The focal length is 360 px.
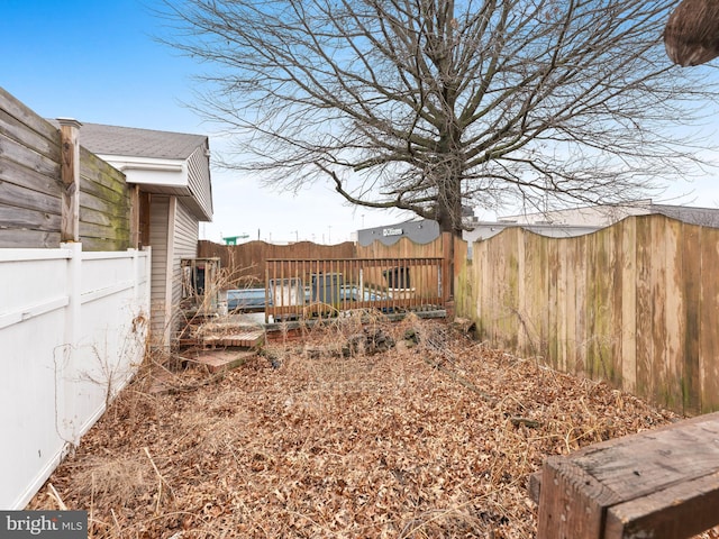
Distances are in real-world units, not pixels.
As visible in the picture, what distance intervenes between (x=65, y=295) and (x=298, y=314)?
12.3 ft

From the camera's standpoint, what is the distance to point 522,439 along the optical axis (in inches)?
113

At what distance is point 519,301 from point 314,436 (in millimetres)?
3569

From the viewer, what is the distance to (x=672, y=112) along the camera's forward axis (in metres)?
6.21

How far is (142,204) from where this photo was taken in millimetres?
5707

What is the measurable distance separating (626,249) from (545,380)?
5.46 ft

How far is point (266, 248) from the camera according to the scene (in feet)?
45.4

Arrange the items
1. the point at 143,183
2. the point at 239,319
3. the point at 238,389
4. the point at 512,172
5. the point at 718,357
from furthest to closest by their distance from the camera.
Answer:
the point at 512,172 → the point at 239,319 → the point at 143,183 → the point at 238,389 → the point at 718,357

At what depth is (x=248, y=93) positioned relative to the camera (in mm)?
6730

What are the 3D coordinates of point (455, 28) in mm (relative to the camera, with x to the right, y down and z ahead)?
(1256, -3151, 4738)

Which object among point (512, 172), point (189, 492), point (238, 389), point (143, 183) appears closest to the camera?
point (189, 492)

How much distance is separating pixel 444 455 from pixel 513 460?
0.49 m

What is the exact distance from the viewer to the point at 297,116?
7.00 m

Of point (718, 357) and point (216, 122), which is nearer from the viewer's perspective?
point (718, 357)

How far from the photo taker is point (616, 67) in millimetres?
5070

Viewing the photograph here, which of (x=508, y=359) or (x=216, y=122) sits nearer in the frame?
(x=508, y=359)

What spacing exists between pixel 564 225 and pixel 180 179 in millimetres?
12885

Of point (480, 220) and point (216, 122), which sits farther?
point (480, 220)

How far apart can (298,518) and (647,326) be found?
3.48 m

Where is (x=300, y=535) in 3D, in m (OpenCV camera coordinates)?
(-0.33, 1.48, 2.03)

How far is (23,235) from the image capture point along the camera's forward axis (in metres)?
2.29

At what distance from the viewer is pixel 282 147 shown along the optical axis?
286 inches

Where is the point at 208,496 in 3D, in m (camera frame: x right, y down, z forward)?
(-0.96, 1.45, 2.31)
